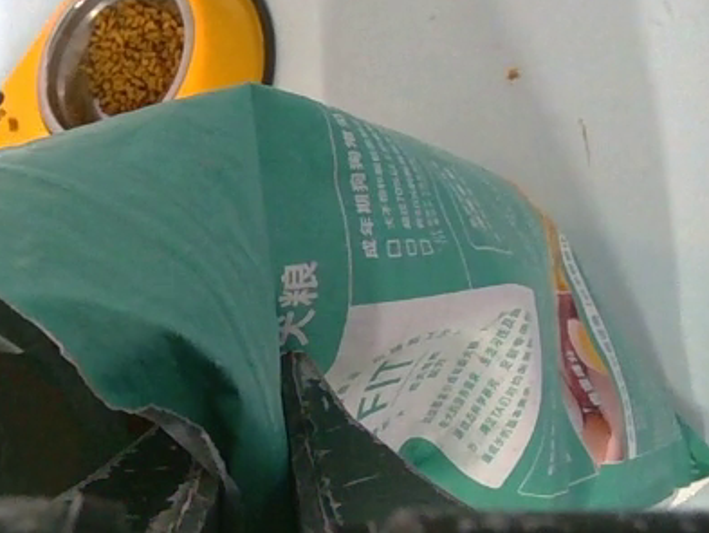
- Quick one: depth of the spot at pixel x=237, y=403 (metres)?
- about 0.099m
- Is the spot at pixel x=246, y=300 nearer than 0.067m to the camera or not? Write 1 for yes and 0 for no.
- 0
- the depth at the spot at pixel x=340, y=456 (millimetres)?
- about 92mm
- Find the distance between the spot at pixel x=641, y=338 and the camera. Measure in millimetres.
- about 413mm
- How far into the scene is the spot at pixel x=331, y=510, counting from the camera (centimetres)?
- about 7.4cm
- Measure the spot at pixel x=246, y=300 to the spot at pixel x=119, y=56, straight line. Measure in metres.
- about 0.494m
